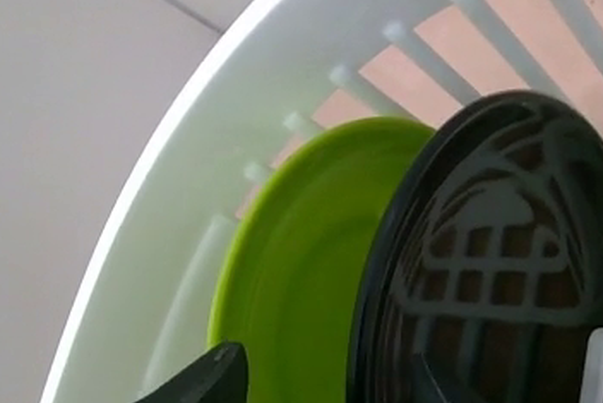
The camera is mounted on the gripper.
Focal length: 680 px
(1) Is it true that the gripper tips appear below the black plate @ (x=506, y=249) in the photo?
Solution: Yes
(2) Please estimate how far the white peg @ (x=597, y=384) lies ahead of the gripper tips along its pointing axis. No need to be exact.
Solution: 3 cm
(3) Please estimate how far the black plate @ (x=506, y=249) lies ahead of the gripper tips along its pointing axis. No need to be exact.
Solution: 5 cm
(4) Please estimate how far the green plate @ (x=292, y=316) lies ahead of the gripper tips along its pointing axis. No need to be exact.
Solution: 4 cm
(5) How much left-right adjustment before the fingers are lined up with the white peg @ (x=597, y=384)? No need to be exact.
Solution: Right 8 cm
